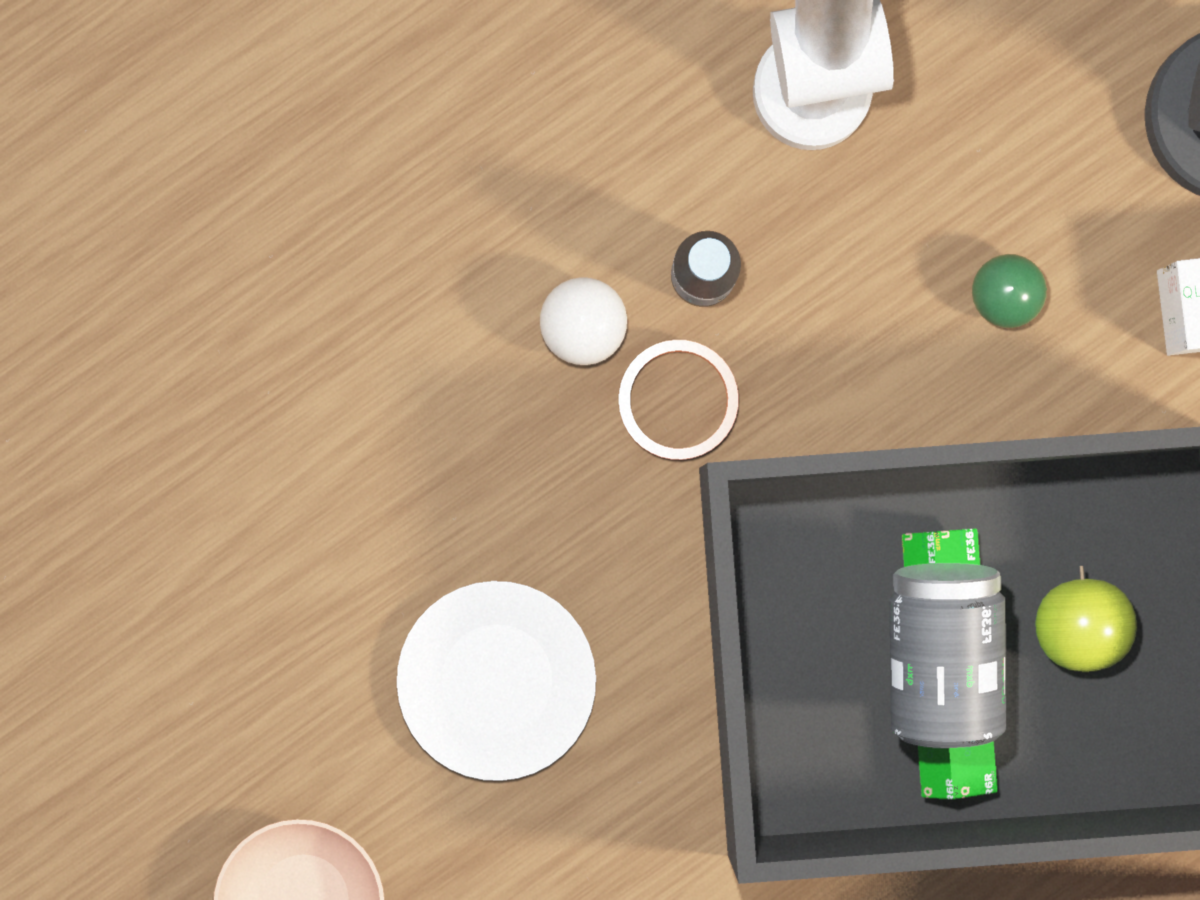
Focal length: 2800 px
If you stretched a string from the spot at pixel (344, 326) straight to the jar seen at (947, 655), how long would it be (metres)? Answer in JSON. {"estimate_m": 0.53}
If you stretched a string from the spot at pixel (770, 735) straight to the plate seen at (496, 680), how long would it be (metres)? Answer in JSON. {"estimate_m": 0.22}
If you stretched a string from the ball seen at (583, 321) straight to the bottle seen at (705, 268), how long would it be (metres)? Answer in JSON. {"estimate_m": 0.11}
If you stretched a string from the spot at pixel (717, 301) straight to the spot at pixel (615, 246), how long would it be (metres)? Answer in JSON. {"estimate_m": 0.09}
